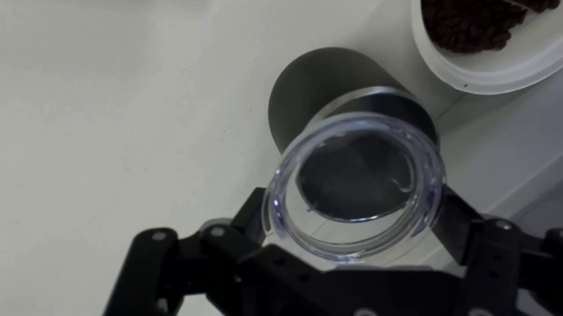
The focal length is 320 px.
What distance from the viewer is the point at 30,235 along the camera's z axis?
0.949 ft

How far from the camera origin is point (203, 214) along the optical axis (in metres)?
0.310

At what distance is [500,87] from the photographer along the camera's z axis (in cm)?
23.2

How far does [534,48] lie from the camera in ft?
0.786

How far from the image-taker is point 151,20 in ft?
0.723

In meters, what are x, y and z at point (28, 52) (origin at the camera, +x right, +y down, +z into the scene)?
(-0.172, -0.073, 0.218)

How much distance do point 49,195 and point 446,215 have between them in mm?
299

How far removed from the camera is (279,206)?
150 mm

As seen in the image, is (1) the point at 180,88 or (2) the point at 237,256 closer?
(2) the point at 237,256

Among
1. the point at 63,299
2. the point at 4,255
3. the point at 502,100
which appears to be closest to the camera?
the point at 502,100

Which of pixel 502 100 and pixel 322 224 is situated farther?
pixel 322 224

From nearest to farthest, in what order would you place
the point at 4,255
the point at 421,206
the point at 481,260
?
the point at 481,260 → the point at 421,206 → the point at 4,255

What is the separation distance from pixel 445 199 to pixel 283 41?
0.538 ft

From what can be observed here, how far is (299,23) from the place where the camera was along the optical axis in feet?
0.780

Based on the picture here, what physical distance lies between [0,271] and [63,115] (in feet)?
0.599

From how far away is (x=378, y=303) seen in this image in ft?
0.253

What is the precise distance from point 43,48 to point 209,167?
0.472 feet

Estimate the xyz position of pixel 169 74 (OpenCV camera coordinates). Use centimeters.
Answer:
(-8.4, -6.3, 24.0)

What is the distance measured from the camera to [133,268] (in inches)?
3.67

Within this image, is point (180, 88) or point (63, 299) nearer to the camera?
point (180, 88)

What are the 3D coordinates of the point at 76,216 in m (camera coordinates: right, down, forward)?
(-0.184, 0.051, 0.287)

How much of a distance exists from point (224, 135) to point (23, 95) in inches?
5.67

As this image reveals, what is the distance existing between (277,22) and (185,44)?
0.068 m
